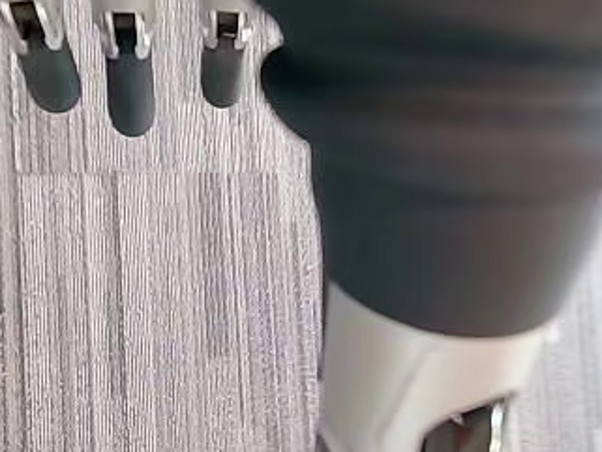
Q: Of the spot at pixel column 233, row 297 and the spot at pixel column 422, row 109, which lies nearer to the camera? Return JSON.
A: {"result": "spot at pixel column 422, row 109"}
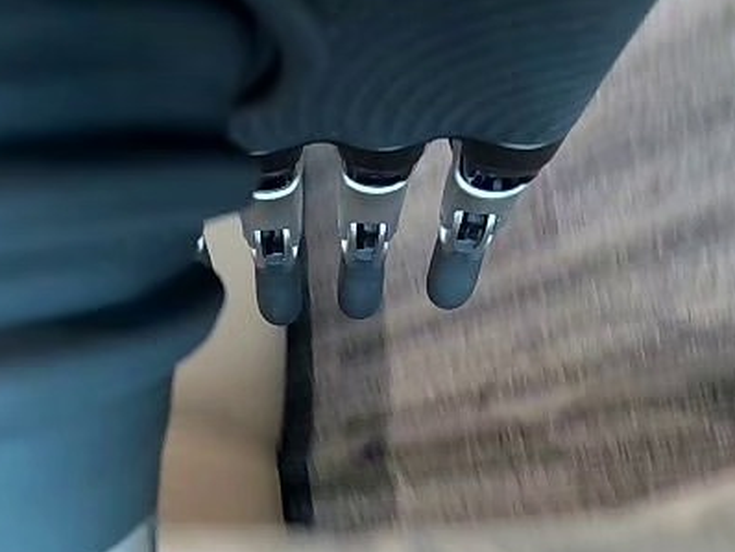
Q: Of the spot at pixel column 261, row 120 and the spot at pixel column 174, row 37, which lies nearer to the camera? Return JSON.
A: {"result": "spot at pixel column 174, row 37"}
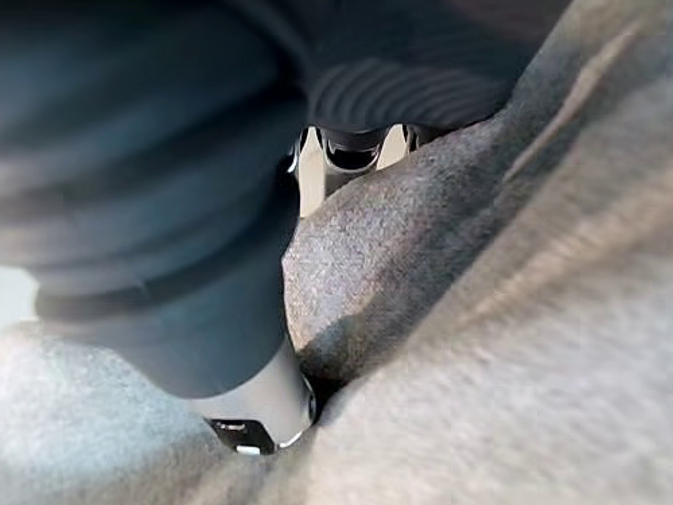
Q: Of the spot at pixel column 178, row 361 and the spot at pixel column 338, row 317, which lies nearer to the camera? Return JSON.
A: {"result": "spot at pixel column 178, row 361"}
